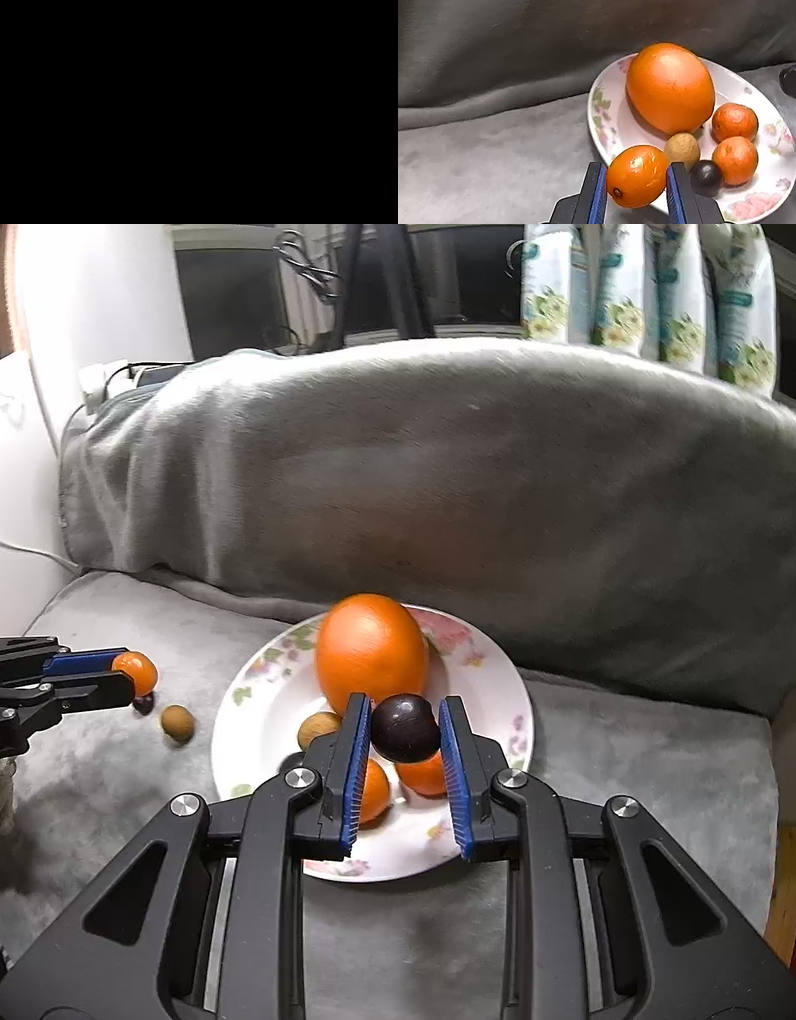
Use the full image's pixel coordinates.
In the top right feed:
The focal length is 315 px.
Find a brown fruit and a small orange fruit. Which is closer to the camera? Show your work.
Brown fruit: pixel (682, 148), depth ≈ 22.4 cm
Small orange fruit: pixel (636, 176), depth ≈ 11.9 cm
Compare the depths: 11.9 < 22.4
Closer to the camera: small orange fruit
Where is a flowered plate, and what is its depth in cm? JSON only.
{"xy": [765, 191], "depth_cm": 21.4}
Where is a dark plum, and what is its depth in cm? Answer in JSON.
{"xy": [705, 174], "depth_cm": 21.1}
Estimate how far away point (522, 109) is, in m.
0.24
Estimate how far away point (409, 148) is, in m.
0.18
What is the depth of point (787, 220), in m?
0.22
